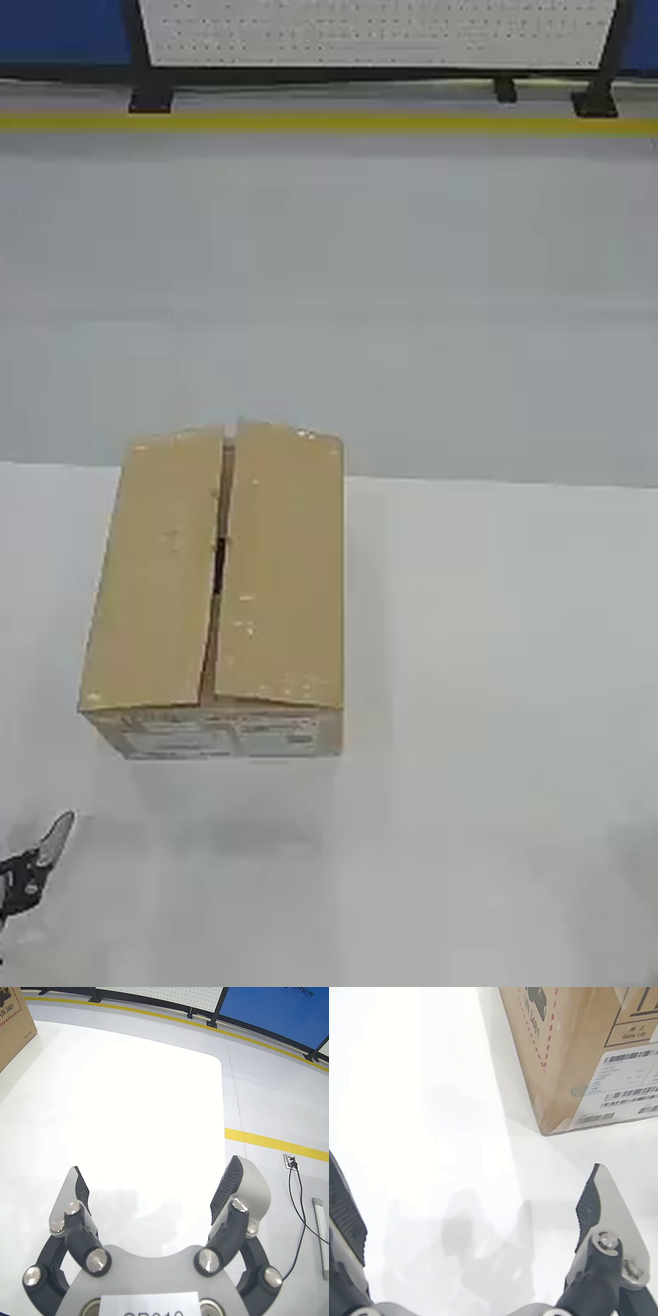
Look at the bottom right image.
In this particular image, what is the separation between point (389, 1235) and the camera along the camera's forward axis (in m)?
0.220

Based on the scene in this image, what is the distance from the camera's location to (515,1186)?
0.790 ft

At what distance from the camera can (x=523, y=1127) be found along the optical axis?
0.873ft

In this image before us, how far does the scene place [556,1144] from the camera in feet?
0.842

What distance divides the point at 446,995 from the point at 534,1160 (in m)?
0.273

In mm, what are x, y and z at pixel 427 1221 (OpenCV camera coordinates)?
(-58, 62, 226)

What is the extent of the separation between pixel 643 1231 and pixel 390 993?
42.9cm

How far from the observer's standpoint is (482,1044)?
1.040 feet

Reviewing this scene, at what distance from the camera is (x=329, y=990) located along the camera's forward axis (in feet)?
1.248

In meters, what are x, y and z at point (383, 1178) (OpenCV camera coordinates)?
(-0.107, 0.026, 0.246)

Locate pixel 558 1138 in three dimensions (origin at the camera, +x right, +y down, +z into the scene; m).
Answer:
(0.062, -0.013, 0.260)

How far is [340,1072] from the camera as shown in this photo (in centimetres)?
30.9

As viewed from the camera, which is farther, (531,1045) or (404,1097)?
(404,1097)

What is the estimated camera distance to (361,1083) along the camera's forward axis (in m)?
0.300

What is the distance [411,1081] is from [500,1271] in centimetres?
22.2

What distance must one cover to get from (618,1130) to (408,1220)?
0.210 meters

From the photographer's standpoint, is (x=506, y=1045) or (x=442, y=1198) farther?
(x=506, y=1045)

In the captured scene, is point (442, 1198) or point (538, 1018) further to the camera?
point (442, 1198)

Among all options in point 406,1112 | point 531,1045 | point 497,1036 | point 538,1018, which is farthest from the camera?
point 497,1036

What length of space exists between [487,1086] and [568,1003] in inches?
5.98

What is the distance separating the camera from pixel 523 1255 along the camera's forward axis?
8.44 inches

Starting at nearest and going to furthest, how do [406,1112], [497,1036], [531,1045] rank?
[531,1045], [406,1112], [497,1036]

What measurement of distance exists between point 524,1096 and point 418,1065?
0.132 metres
